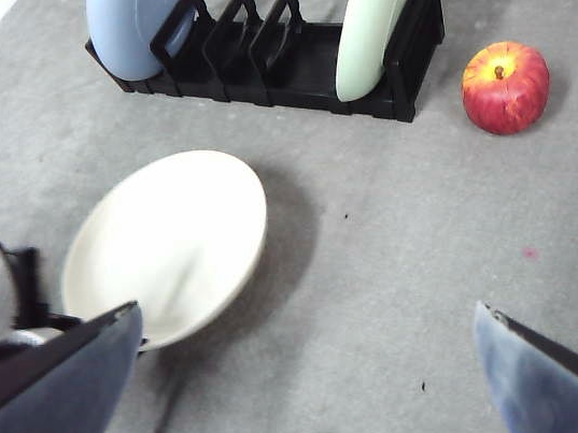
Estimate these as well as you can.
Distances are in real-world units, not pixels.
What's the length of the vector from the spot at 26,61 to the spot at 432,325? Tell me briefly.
Approximately 750 mm.
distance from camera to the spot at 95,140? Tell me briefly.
637 mm or so.
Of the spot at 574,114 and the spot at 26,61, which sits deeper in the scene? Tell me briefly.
It would be the spot at 26,61.
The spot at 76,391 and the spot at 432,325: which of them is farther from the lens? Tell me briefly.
The spot at 432,325, it's more distant.
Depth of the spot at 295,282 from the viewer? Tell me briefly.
It's 433 mm away.
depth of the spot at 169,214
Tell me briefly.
Around 481 mm.
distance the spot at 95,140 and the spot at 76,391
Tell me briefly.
Around 592 mm.
